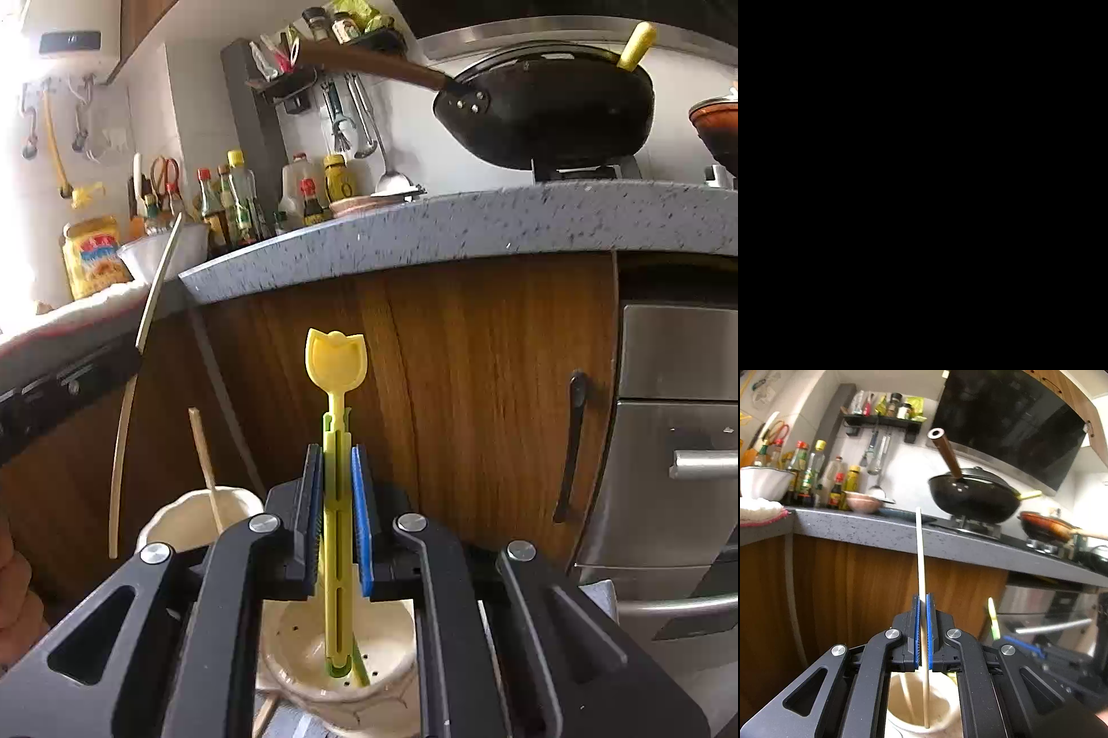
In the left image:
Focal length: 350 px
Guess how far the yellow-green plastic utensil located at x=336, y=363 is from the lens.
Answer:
13.9 cm
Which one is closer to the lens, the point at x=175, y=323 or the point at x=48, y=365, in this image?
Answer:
the point at x=48, y=365
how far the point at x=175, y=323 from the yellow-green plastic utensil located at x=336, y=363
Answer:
36.7 cm
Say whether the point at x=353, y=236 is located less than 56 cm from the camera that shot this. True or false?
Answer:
true
